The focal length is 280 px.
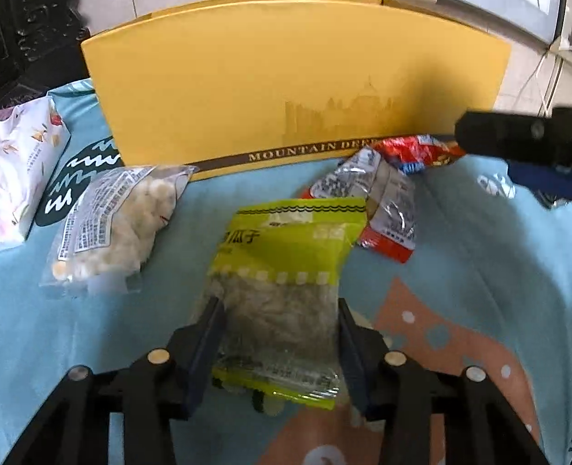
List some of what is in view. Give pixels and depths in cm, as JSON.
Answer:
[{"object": "yellow box", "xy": [299, 92], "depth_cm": 16.1}, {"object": "green seed packet", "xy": [291, 271], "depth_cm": 11.1}]

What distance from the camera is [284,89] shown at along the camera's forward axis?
6.17 inches

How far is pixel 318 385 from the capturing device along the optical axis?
0.329 ft

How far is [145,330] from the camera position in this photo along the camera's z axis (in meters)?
0.13

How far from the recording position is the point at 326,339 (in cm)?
10.0

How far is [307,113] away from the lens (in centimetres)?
17.5

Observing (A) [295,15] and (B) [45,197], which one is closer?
(A) [295,15]

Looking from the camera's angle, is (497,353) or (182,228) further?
(182,228)

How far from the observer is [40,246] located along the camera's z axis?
16.3 centimetres

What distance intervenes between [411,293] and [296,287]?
0.239 ft

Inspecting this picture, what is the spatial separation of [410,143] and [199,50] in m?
0.14

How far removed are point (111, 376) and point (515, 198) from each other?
11.71 inches

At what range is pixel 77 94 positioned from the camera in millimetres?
295

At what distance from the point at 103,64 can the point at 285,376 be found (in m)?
0.18

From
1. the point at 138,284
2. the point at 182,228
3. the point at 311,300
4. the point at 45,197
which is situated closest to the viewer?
the point at 311,300

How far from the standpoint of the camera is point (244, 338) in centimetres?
10.8

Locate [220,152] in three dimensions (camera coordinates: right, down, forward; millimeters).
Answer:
(-45, -54, 183)

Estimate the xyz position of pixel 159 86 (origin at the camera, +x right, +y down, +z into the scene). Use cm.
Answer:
(-7.3, -8.5, 13.6)
